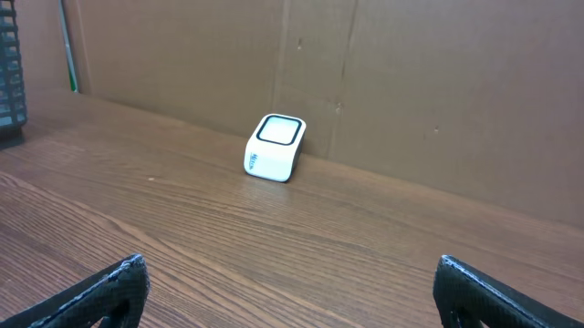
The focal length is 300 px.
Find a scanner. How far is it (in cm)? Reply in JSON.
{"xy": [275, 148], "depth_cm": 52.2}
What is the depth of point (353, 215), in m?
0.467
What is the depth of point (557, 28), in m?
0.440
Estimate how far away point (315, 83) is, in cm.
61.5
